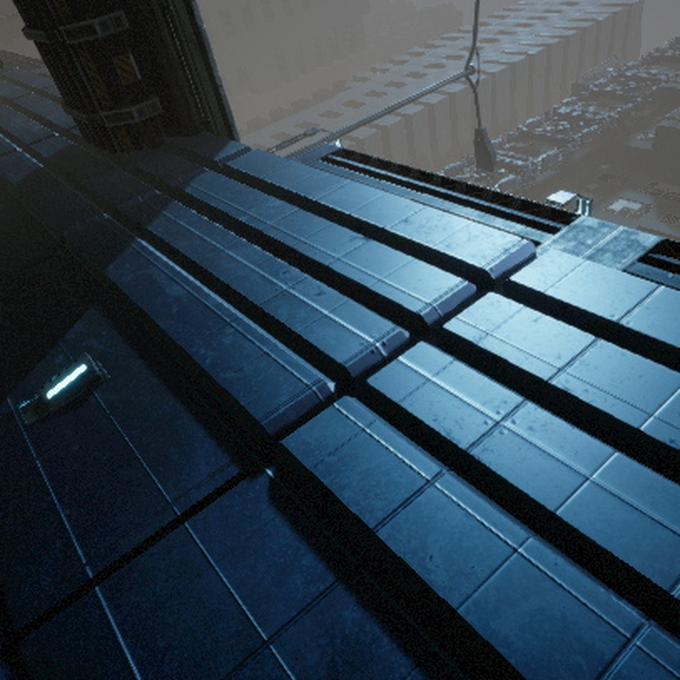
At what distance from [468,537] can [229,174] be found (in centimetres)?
772

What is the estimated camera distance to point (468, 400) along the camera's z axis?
13.9ft

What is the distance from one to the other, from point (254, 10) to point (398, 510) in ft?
263

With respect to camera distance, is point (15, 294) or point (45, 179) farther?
point (45, 179)

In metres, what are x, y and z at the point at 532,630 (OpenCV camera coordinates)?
(1.07, 1.62, 2.80)

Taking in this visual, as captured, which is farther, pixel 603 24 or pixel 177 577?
pixel 603 24

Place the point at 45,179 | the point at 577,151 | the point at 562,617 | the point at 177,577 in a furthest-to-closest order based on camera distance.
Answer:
1. the point at 577,151
2. the point at 45,179
3. the point at 177,577
4. the point at 562,617

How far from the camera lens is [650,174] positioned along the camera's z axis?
35.3m

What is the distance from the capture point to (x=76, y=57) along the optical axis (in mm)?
9995

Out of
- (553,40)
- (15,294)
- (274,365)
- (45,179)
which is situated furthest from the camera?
(553,40)

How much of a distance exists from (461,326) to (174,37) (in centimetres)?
839

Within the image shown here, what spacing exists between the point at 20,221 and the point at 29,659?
8510mm

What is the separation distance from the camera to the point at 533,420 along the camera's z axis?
3.94 metres

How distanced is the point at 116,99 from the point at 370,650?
10458mm

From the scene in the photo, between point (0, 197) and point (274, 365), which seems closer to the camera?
point (274, 365)

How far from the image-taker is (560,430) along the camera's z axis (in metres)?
3.82

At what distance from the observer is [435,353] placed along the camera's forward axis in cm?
474

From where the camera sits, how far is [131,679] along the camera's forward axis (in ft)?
10.6

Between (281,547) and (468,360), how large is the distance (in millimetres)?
2302

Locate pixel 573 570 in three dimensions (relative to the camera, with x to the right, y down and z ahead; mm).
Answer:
(1390, 1374, 3008)

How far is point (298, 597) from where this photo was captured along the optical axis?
11.3ft

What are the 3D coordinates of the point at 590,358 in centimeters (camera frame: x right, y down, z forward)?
(205, 17, 431)

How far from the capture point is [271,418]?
4513mm
